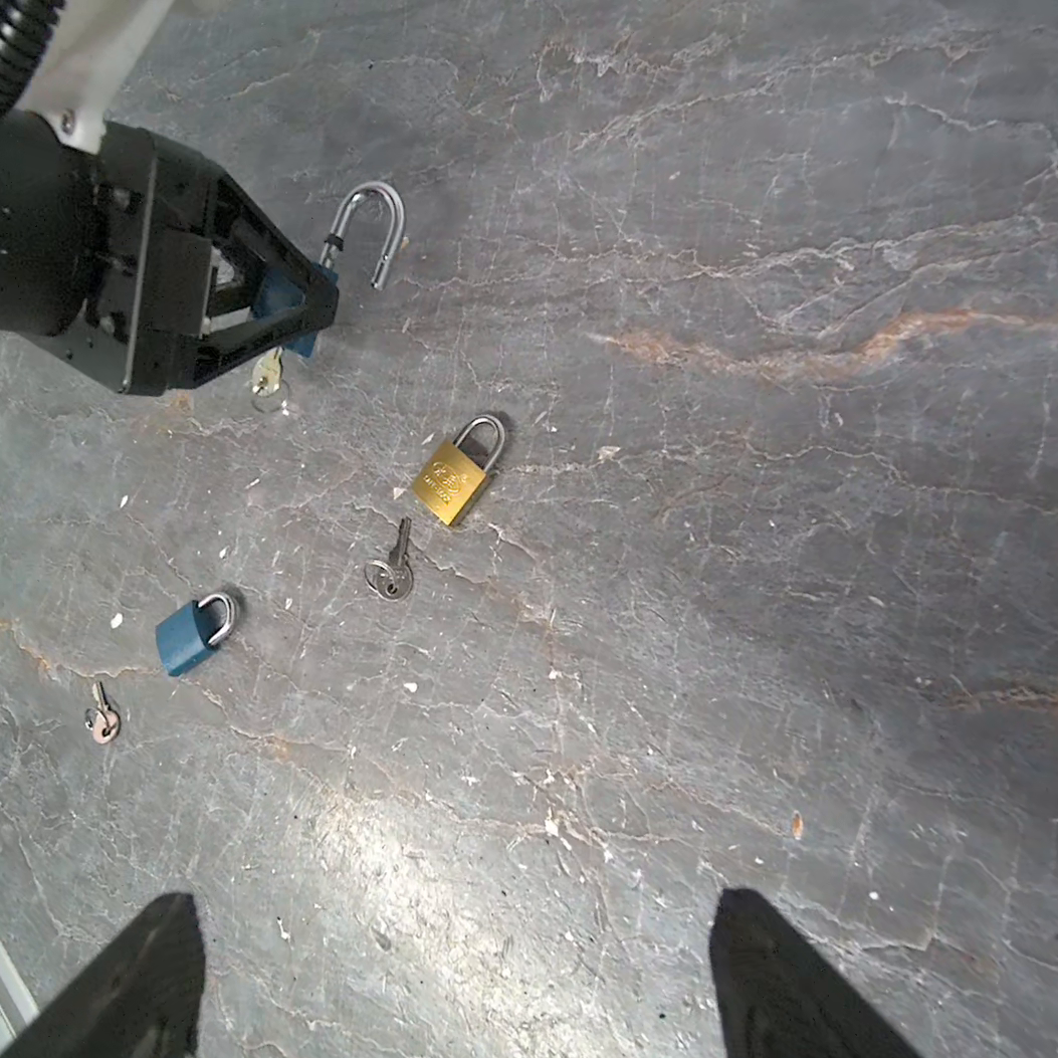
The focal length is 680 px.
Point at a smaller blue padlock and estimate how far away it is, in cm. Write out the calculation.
Pixel: (189, 635)
Edges: (159, 655), (236, 606)
Size in the image = sqrt((236 - 159)**2 + (655 - 606)**2) = 91 px
Actual size ~ 4.1 cm
Distance from the camera = focal length * actual size / size in the image = 680 * 4.1 / 91 = 30.6 cm
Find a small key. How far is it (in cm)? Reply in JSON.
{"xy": [390, 576], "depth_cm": 27.7}
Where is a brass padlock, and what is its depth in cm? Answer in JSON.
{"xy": [450, 479], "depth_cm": 26.5}
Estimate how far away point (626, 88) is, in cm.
27.7
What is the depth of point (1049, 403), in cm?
19.7
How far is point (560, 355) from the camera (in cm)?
26.6
